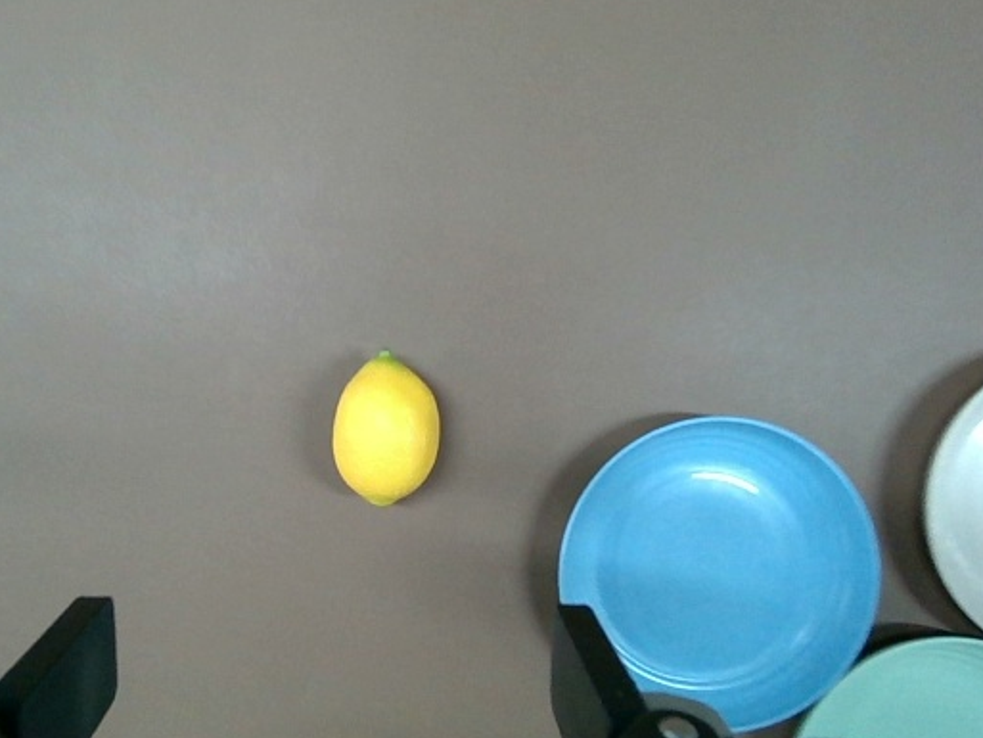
Is the lemon less than 200 mm away from the gripper tips or not? Write 1 for yes and 0 for no.
0

What is the lateral distance, with direction, from the gripper tips to the blue plate near [723, 543]?
Estimate: 229 mm to the right.

how far forward along the gripper's axis is the blue plate near [723, 543] relative to the finger tips
304 mm.

